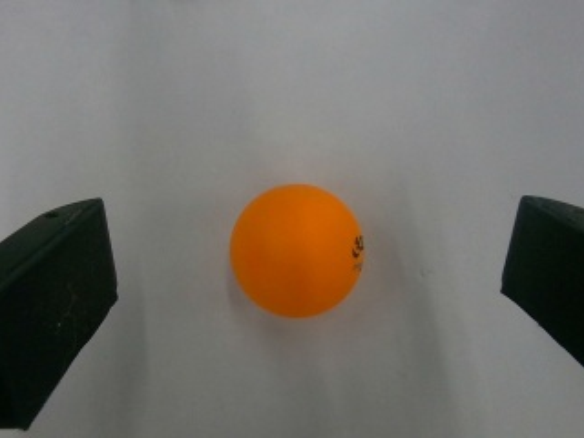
depth of the surface at column 203, row 398
Answer: 5.2 inches
Estimate how far the surface at column 62, row 362 lies from the surface at column 218, row 46 in the physical scene.
Answer: 5.0 inches
I'd like the distance from the camera to the surface at column 351, row 35.
Answer: 6.1 inches
Along the viewing direction, how far away is the surface at column 218, row 46?
Answer: 6.0 inches
In terms of depth, which comes first from the camera: the surface at column 294, row 413 or the surface at column 62, row 362?
Answer: the surface at column 62, row 362
What distance separates the surface at column 499, row 103 from the camera?
Answer: 5.9 inches
The surface at column 444, row 250 is how far from the camera?
Answer: 5.5 inches
